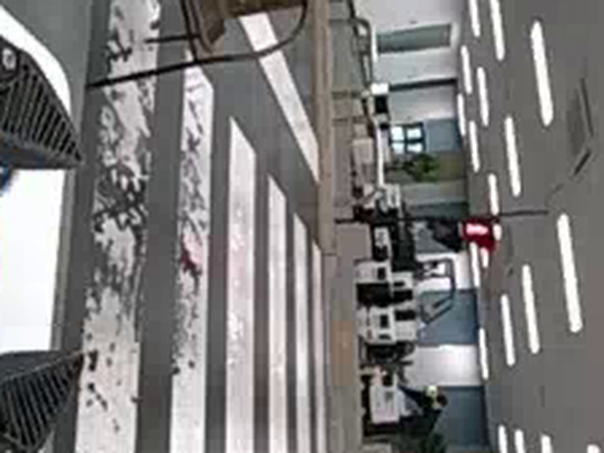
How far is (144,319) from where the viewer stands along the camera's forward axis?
226.2 centimetres

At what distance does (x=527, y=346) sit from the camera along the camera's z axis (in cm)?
850.1

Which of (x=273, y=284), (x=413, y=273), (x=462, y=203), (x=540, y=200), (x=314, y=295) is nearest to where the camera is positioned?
(x=273, y=284)

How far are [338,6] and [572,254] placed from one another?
4.802m

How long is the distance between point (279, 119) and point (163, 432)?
3.123 m

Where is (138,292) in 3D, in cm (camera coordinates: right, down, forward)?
(-63.7, 25.8, 223.1)

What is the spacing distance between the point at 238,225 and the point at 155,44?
1.308 meters

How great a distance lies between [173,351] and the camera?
2498mm

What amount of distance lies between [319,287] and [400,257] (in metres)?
3.749

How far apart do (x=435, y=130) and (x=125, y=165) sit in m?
12.355

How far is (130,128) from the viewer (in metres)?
2.288

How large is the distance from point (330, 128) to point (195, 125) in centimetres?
415.3

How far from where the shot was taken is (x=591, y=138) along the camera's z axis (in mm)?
5387

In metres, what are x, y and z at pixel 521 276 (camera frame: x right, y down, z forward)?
(3.176, 0.735, 8.603)

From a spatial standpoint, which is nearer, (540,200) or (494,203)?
(540,200)

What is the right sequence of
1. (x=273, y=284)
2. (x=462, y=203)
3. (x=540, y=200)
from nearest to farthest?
1. (x=273, y=284)
2. (x=540, y=200)
3. (x=462, y=203)

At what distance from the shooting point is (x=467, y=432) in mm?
12583

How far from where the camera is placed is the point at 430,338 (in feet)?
44.516

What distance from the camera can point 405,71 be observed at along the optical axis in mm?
13821

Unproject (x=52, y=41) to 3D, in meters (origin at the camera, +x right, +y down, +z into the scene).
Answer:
(-0.791, -0.585, 1.835)

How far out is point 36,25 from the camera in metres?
1.760

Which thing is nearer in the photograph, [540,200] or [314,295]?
[314,295]

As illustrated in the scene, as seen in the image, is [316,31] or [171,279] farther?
[316,31]
